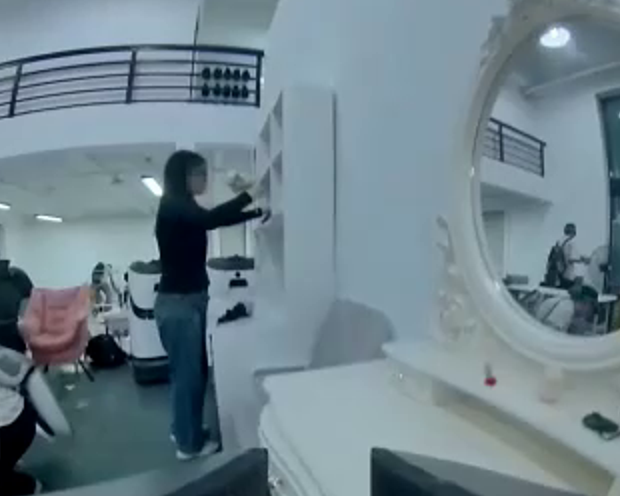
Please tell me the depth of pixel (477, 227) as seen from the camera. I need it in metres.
Approximately 0.637 metres.
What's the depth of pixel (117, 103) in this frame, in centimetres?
Roughly 327.8 centimetres.
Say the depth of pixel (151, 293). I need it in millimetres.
Estimated at 2423 millimetres.
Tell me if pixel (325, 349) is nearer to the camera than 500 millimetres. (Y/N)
N
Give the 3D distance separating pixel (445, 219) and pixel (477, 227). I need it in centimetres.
8.3 centimetres
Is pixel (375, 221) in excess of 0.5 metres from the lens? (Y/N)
Y
